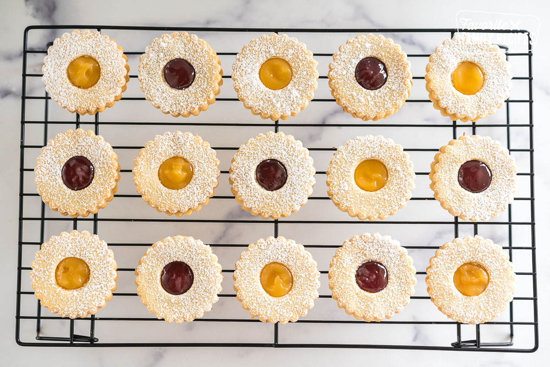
Tip to tip, the black wire cooling rack measures about 42 centimetres.
In reality, the linzer cookie @ column 470, row 279 is 7 centimetres wide.
The range from the camera to the black wire cooling rack is 42 centimetres.
